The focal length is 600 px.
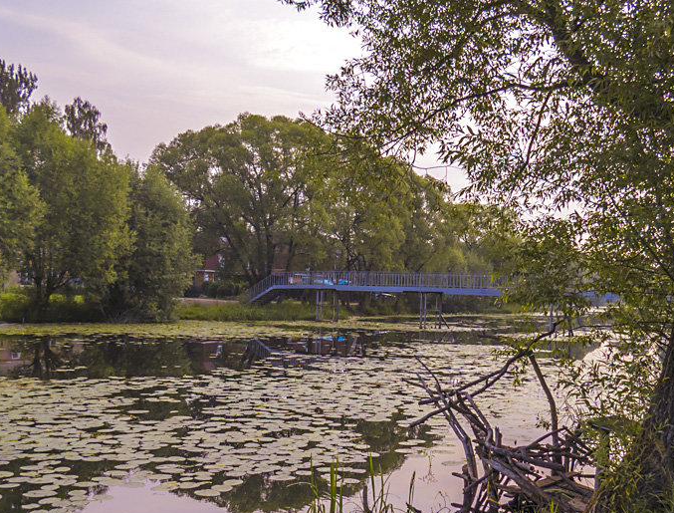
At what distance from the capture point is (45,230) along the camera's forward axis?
2690cm

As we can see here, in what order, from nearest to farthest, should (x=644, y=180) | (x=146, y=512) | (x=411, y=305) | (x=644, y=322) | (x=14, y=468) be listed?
(x=644, y=180) → (x=644, y=322) → (x=146, y=512) → (x=14, y=468) → (x=411, y=305)

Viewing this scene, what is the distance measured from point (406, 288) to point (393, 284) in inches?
38.4

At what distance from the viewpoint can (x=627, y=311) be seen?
4599 millimetres

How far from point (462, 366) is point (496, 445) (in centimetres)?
967

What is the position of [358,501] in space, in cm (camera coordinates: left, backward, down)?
(-21, -549, 229)

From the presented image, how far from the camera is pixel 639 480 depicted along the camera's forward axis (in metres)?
4.00

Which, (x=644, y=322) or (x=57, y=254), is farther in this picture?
(x=57, y=254)

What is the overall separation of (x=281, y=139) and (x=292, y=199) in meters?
4.13

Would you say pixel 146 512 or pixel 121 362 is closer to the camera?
pixel 146 512

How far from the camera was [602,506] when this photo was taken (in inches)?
161

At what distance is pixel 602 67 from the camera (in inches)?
150

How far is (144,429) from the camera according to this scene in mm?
8030

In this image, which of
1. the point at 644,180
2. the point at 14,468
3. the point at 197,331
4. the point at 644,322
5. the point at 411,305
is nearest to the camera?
the point at 644,180

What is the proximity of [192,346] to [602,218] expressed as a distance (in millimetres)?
16555

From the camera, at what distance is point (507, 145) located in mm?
5525

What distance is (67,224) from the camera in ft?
90.4

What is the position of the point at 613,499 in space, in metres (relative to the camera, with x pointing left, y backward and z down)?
(-1.95, -4.02, 1.71)

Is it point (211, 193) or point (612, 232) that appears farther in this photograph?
point (211, 193)

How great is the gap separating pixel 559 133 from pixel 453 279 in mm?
30531

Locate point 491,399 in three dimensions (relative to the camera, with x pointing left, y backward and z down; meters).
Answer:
(-2.91, -11.03, 2.70)

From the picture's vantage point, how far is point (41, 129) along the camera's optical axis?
29.2m

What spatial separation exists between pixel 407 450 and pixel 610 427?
3.36m
